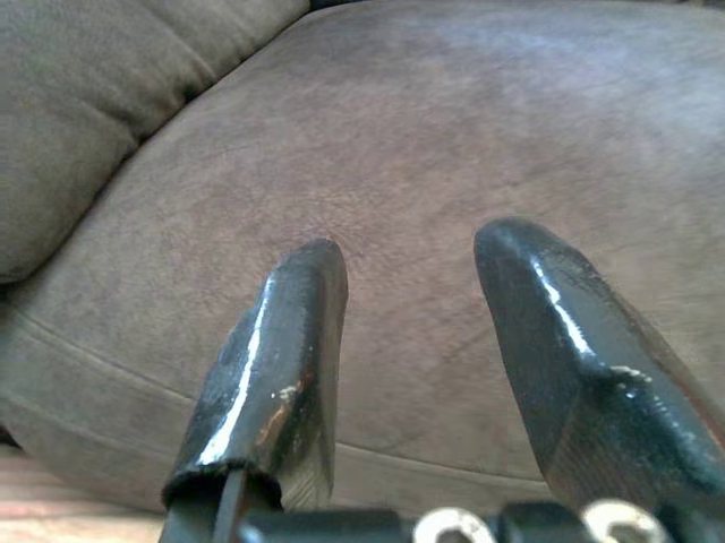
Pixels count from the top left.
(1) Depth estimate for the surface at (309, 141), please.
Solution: 25.8 centimetres
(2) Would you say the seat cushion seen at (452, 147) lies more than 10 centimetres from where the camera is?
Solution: Yes
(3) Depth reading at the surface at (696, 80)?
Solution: 27.8 centimetres
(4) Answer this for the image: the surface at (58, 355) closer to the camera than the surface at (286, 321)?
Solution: No
